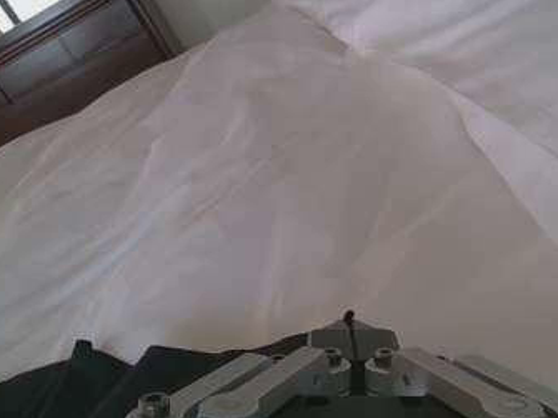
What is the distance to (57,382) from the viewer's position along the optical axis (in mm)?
345

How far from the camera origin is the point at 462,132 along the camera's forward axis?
1.200 ft

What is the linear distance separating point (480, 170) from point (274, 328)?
12.7 centimetres

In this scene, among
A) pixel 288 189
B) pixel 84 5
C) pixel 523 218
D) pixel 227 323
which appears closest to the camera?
pixel 523 218

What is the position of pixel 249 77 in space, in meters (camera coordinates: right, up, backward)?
(-0.035, 0.156, -0.775)

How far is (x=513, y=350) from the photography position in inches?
8.20

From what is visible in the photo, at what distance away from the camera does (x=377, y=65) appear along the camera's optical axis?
0.574 meters

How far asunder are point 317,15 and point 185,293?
71.9 cm

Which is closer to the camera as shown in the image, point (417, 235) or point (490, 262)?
point (490, 262)

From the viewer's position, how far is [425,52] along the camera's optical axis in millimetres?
409

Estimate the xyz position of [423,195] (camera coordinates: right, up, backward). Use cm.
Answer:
(7.2, 0.7, -32.1)

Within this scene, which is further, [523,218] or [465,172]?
[465,172]

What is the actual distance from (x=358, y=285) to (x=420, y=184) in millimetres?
78

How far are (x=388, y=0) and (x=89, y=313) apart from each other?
34.1 cm

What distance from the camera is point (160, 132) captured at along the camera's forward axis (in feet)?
2.484

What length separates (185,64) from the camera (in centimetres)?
128.4

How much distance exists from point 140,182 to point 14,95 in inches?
99.39

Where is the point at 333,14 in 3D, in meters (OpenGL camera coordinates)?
(0.075, 0.262, -0.869)

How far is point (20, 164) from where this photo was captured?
3.796 feet

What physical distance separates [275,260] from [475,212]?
0.341 feet

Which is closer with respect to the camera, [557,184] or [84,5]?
[557,184]

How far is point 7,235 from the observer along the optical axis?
695 mm

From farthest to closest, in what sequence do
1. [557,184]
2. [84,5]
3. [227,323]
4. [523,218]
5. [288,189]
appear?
[84,5], [288,189], [227,323], [523,218], [557,184]
